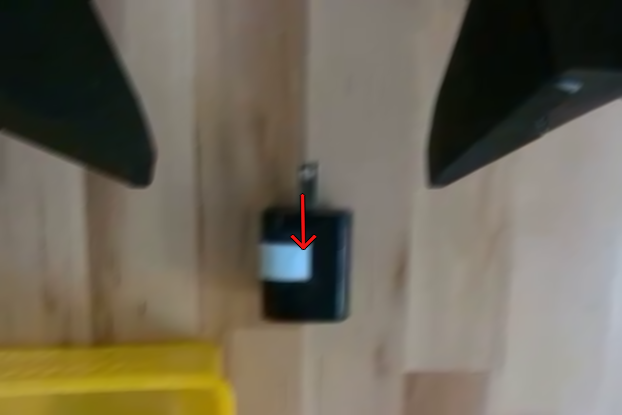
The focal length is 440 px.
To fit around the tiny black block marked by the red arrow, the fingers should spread 3.1 centimeters.
